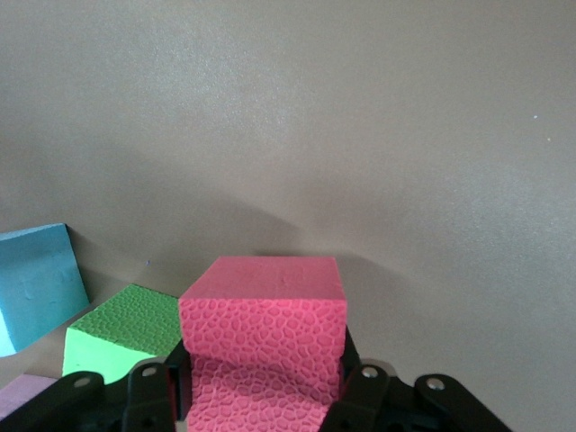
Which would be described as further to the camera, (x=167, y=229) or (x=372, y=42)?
(x=167, y=229)

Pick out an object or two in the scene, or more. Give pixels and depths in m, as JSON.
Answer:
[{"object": "green block", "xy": [117, 328], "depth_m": 0.188}, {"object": "red block", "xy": [261, 316], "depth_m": 0.126}]

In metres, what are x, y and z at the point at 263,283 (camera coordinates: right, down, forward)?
(-0.011, 0.026, 0.143)

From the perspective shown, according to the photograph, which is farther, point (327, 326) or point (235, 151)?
point (235, 151)

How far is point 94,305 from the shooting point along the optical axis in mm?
239

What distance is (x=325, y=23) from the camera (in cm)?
18.6

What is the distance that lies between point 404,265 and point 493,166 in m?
0.075

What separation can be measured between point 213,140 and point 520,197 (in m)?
0.179

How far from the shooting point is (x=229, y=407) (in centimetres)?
13.1

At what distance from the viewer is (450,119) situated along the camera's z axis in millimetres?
190

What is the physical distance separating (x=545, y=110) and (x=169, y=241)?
22.9cm

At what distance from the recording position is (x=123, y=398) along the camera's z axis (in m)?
0.107

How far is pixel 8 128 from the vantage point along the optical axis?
0.716ft

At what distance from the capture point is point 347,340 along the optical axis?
139 millimetres

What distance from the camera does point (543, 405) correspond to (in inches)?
8.67

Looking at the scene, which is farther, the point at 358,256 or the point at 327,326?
the point at 358,256

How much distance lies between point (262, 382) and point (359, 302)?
10.4cm

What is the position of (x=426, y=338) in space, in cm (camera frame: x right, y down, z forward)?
(8.5, 7.5, 21.9)
